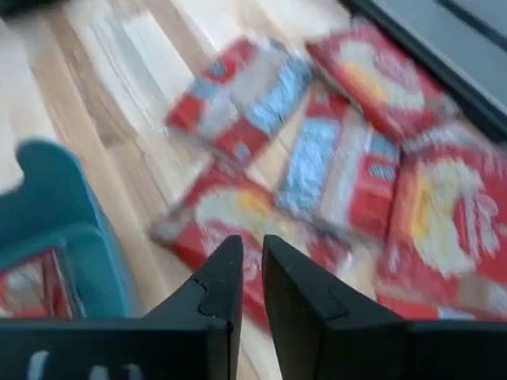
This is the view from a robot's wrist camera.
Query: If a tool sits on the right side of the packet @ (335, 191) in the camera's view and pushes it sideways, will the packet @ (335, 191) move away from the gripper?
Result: no
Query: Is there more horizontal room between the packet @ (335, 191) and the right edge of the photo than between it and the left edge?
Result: no
